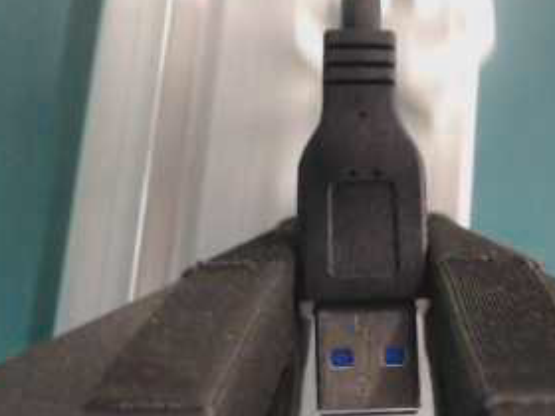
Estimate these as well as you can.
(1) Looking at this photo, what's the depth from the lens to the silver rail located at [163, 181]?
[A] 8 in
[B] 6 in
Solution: A
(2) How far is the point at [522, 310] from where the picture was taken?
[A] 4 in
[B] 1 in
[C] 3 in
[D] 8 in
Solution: A
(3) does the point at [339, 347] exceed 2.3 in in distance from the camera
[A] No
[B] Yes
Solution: B
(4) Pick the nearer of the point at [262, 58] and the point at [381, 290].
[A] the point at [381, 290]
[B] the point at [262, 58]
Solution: A
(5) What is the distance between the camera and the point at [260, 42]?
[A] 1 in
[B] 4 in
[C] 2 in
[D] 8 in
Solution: D
